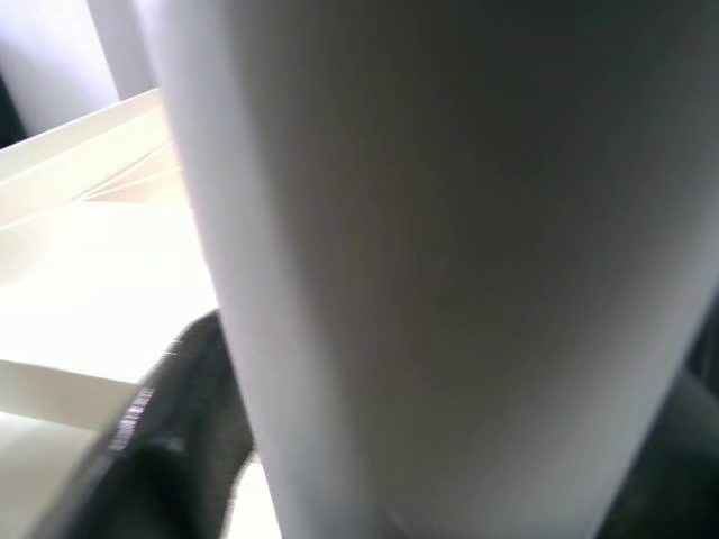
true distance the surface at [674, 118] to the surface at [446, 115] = 20 mm
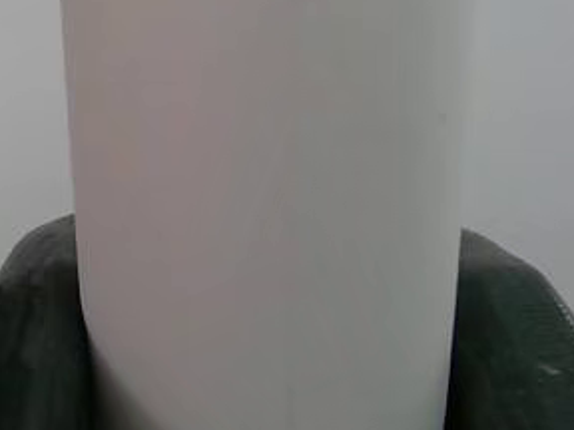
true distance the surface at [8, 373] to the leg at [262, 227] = 22 mm
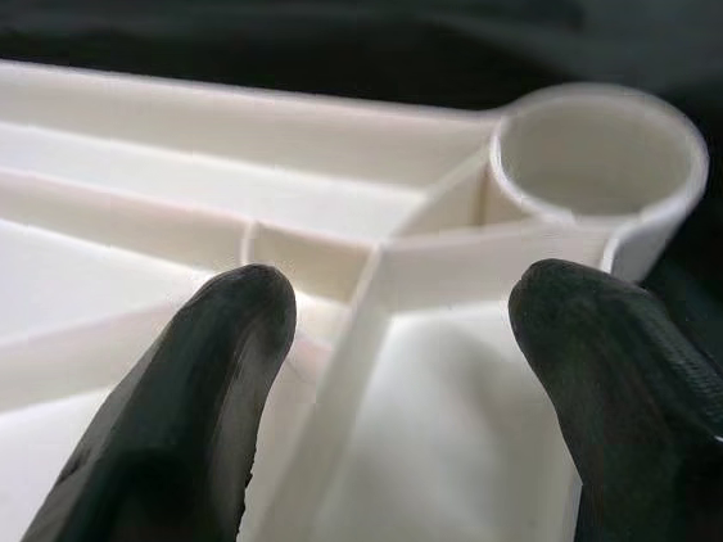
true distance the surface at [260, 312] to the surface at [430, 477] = 67 mm
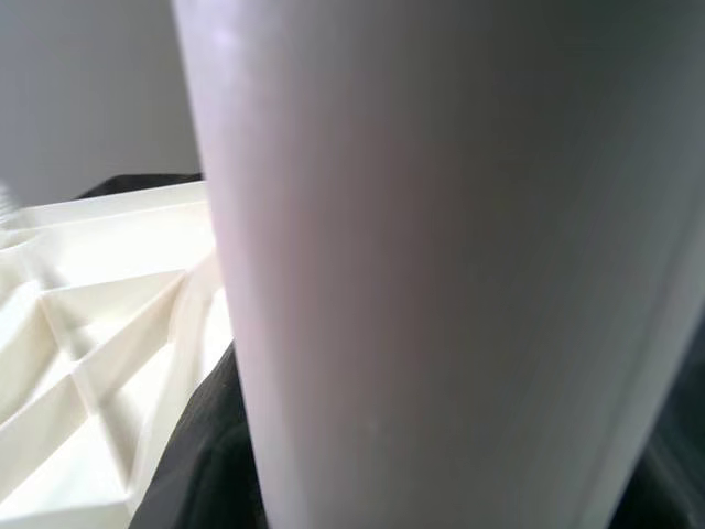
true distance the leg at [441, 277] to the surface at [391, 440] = 24 mm
